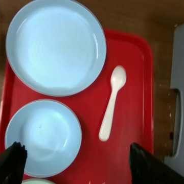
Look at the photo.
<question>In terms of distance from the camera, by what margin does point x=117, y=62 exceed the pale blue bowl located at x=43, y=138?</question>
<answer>6.8 cm</answer>
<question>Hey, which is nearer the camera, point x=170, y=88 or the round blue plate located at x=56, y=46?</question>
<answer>The round blue plate located at x=56, y=46</answer>
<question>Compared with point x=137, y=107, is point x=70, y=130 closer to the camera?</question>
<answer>Yes</answer>
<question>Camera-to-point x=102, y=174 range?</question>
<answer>32.3 cm</answer>
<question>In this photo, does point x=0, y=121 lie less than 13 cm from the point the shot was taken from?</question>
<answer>No</answer>
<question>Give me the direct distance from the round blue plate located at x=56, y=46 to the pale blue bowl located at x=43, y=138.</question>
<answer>17.8 cm</answer>
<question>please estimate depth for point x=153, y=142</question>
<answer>36.9 cm</answer>
